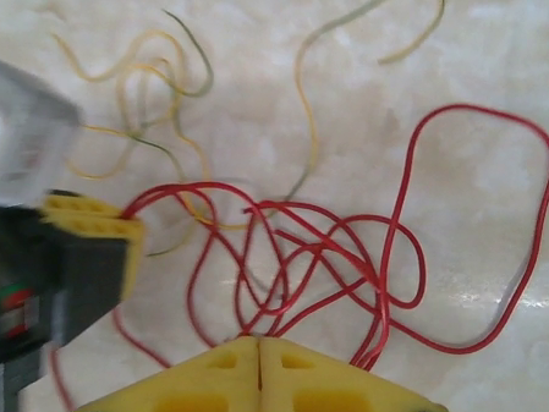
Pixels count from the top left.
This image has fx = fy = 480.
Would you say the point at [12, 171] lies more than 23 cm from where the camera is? no
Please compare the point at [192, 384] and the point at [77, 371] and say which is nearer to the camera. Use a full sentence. Comparing how far the point at [192, 384] and the point at [77, 371] are from the camera, the nearer is the point at [192, 384].
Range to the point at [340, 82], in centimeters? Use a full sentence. The point at [340, 82] lies at roughly 28.7 cm from the camera.
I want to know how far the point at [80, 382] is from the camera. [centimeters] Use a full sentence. The image puts the point at [80, 382] at a depth of 30.7 cm.
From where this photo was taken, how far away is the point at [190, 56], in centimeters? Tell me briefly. The point at [190, 56] sits 30.3 cm from the camera.
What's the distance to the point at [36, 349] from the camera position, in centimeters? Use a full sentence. From the viewpoint of this photo, the point at [36, 349] is 17.6 cm away.
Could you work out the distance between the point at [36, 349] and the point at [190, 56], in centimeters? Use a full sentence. The distance of the point at [36, 349] from the point at [190, 56] is about 19.9 cm.
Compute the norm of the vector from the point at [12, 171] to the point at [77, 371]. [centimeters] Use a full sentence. The point at [77, 371] lies at a distance from the point at [12, 171] of about 19.4 cm.
